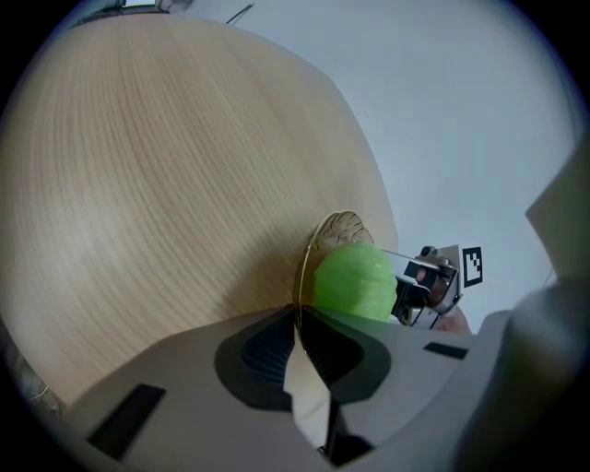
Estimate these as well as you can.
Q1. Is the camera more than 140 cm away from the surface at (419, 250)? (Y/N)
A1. N.

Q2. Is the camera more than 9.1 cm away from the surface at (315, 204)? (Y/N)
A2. Y.

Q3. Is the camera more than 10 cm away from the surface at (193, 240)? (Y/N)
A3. N.

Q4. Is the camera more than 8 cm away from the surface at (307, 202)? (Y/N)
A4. Y.

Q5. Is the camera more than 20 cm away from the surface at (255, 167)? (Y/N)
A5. N.

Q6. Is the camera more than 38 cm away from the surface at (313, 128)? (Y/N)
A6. N.

